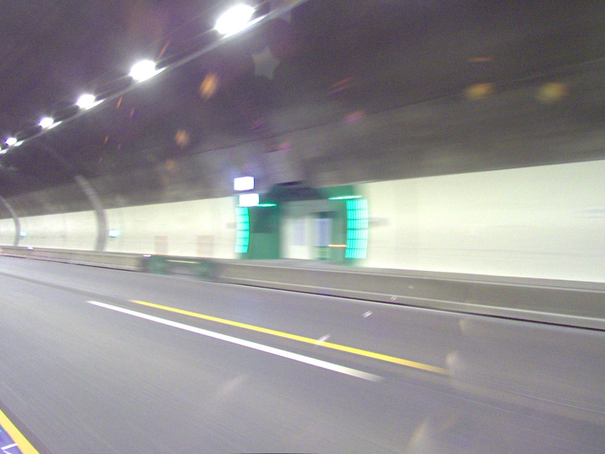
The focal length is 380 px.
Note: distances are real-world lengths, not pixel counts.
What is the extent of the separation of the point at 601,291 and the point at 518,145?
3992mm

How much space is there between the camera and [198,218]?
773 inches

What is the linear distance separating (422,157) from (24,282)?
1418cm

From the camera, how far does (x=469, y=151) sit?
11211 millimetres

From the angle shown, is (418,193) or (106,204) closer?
(418,193)

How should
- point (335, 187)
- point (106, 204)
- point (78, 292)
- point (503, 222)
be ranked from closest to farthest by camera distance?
point (78, 292), point (503, 222), point (335, 187), point (106, 204)

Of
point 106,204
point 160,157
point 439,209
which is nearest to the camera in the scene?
point 439,209

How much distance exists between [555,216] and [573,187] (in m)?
0.83

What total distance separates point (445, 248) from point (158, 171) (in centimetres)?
1470

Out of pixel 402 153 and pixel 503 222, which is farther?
pixel 402 153

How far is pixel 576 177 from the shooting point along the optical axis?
1007 centimetres

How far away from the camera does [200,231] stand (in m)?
19.7

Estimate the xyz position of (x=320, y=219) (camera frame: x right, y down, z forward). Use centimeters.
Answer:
(76, -31, 1646)

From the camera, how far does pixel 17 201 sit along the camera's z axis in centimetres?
3391

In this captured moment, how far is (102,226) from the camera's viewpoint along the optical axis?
26.2 meters

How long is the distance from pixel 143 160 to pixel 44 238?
69.8ft

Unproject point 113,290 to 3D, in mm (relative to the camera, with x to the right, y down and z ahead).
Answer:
(-5564, 1807, 10749)

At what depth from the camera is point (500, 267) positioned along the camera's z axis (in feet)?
36.6

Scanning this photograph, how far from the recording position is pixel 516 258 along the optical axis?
10931mm

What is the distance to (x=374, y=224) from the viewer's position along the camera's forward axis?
1364 cm

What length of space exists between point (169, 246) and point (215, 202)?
195 inches

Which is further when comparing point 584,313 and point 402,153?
point 402,153

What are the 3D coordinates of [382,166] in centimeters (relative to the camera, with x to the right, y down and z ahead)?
(267, -198, 1285)
